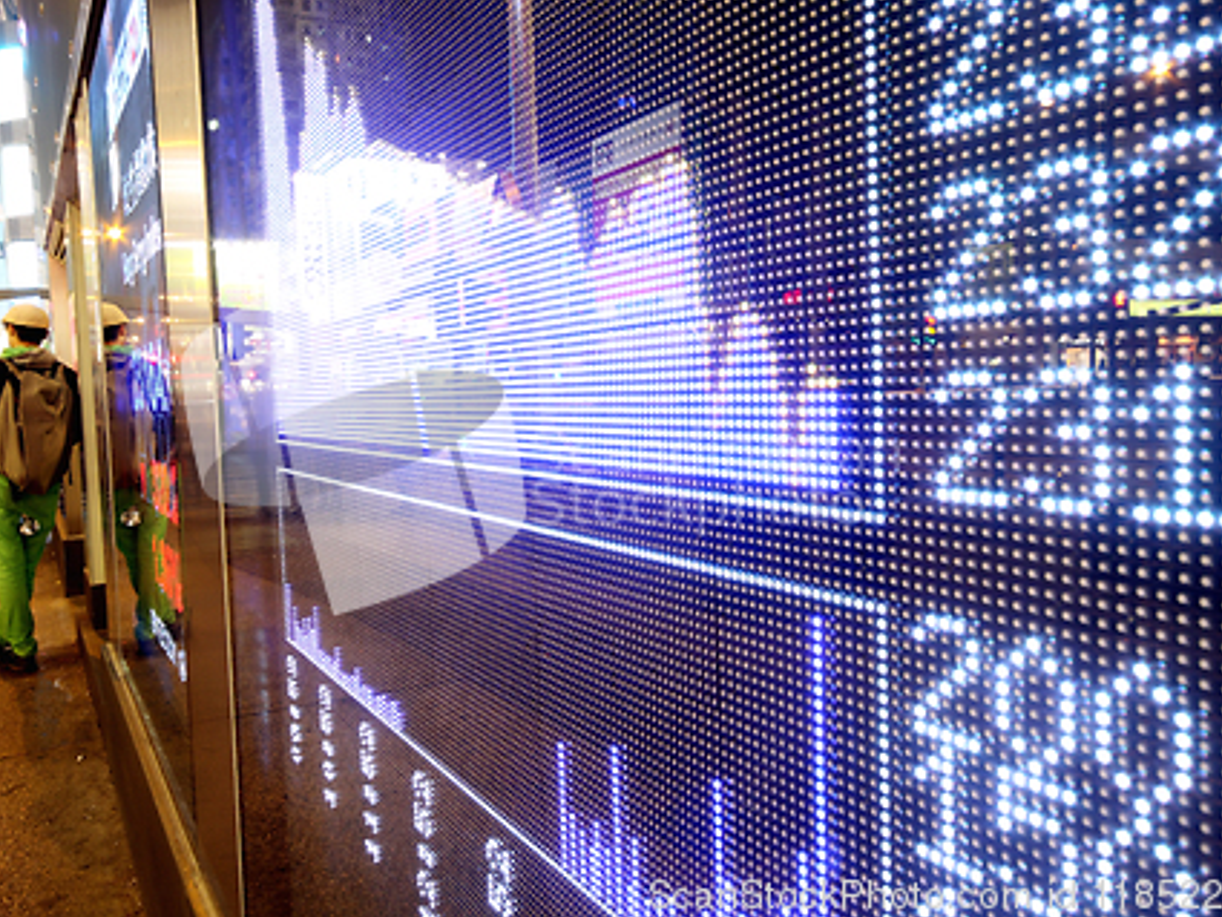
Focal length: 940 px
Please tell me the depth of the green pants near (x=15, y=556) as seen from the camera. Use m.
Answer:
About 4.47 metres.
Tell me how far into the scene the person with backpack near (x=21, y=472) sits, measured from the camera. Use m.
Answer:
About 4.35 metres.
